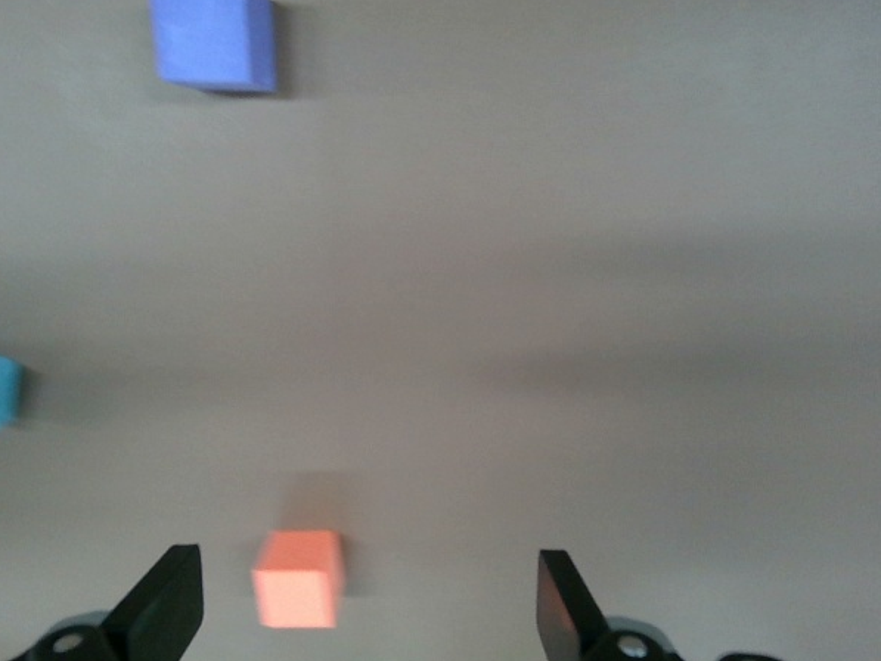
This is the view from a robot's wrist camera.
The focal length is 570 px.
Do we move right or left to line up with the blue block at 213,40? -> From what I can see, left.
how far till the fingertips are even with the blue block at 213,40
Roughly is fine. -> About 225 millimetres along the axis.
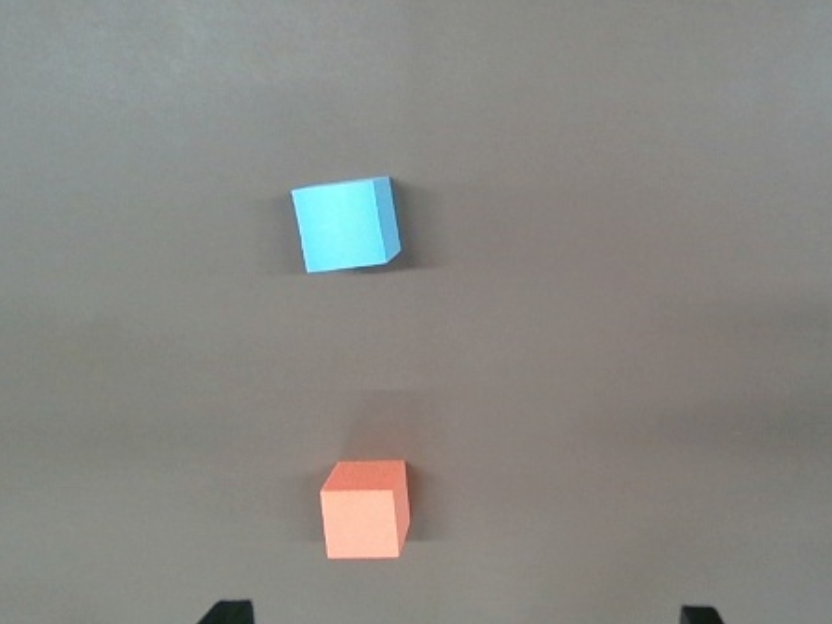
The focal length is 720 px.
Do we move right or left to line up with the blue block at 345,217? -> From what I can see, left.
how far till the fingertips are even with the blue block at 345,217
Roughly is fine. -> About 370 millimetres along the axis.
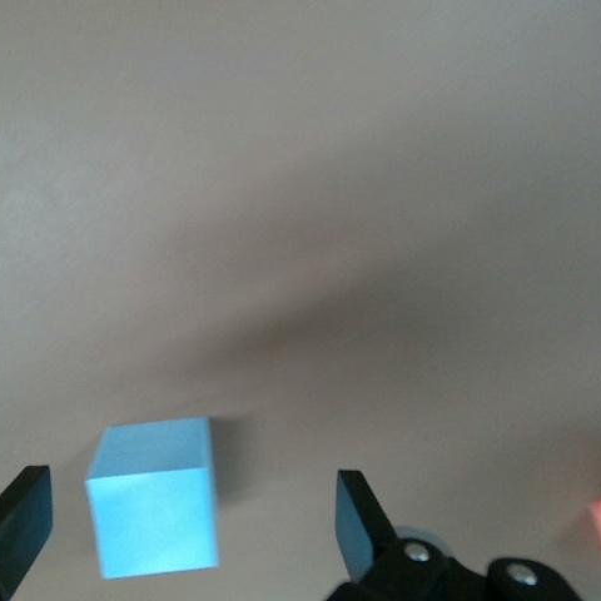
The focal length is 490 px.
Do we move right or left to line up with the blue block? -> From what I can see, left.
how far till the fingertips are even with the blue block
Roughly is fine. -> About 72 millimetres along the axis.
